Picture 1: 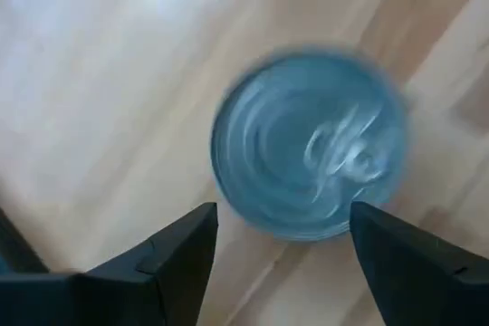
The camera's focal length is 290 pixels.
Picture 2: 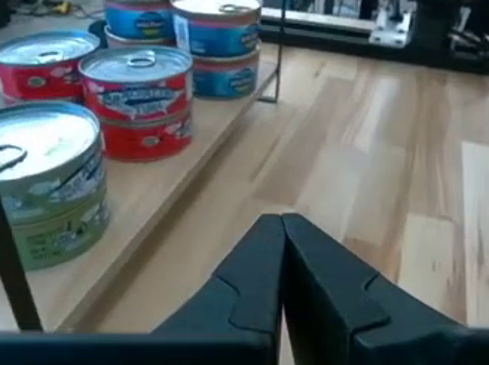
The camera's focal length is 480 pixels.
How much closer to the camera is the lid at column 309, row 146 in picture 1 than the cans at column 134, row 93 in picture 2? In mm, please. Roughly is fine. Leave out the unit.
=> 203
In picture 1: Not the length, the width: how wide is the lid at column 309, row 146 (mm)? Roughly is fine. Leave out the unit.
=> 86
